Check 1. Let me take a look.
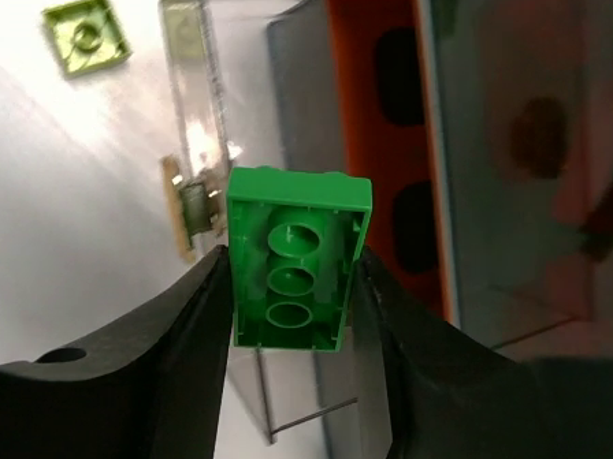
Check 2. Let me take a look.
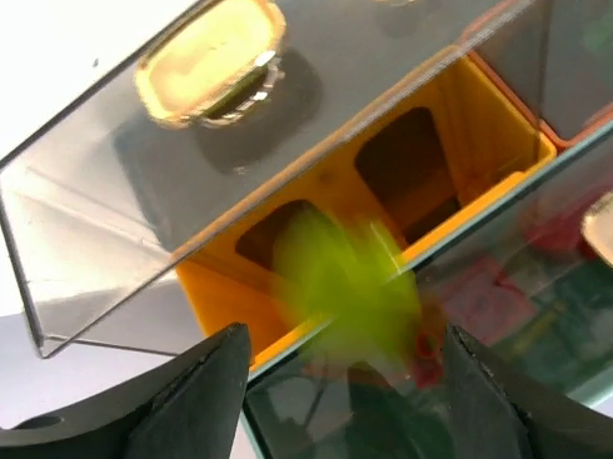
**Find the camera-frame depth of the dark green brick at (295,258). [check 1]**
Measured from the camera, the dark green brick at (295,258) is 131 mm away.

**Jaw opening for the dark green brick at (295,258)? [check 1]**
To grasp the dark green brick at (295,258), the gripper must open about 31 mm.

